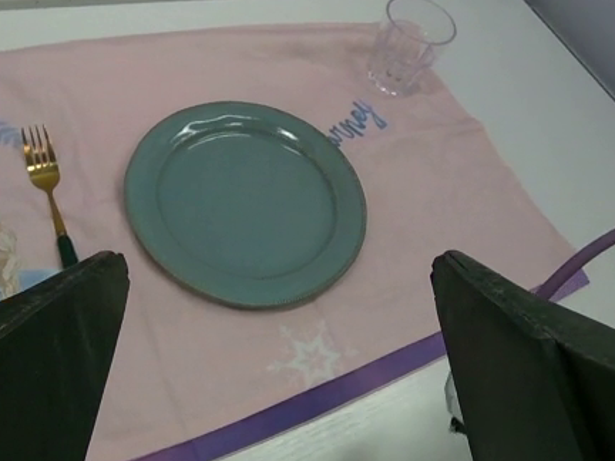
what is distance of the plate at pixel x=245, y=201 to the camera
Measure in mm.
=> 508 mm.
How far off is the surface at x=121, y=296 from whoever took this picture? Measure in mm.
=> 147 mm.
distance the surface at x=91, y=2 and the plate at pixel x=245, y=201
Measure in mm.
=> 317 mm.
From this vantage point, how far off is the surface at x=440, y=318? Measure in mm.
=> 148 mm.
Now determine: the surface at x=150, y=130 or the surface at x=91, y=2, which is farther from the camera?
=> The surface at x=91, y=2.
